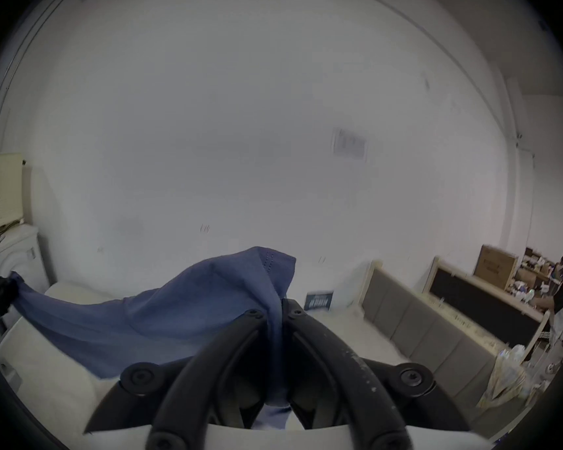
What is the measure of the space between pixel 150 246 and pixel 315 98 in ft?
3.571

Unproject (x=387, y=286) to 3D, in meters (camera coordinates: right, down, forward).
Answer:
(0.544, 0.316, 0.825)

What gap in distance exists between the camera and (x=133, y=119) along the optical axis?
23.78 inches

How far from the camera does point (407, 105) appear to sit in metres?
0.884

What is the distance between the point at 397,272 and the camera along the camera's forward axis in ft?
3.755

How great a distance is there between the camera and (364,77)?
788mm

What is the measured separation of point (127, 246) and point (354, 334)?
4.045ft

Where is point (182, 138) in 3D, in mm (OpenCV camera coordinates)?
(-438, -379, 693)

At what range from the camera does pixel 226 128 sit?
72.7cm

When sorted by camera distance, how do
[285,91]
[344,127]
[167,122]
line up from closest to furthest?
[167,122]
[285,91]
[344,127]

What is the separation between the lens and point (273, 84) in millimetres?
717

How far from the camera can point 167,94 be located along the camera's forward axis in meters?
0.618

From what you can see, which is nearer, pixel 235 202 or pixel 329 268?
pixel 235 202

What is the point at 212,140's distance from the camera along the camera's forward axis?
28.59 inches

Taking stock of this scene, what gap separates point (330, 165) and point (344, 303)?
839 mm

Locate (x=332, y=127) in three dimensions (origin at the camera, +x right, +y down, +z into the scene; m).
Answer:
(0.255, -0.484, 0.826)

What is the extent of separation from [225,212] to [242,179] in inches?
6.59

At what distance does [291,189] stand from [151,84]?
88.8cm

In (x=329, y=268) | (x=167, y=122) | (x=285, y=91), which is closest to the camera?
(x=167, y=122)

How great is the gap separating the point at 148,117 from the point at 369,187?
3.884 ft

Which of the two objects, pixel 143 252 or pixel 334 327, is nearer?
pixel 143 252

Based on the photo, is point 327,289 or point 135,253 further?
point 327,289

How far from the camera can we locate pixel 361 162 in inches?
35.43
